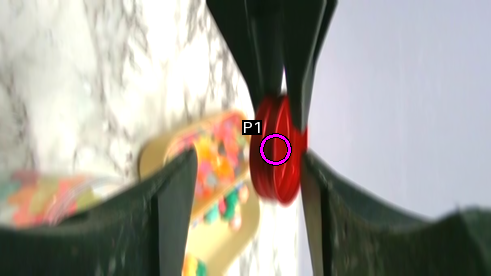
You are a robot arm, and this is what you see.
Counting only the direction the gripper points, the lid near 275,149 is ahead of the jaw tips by 0.8 cm.
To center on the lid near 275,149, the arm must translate right.
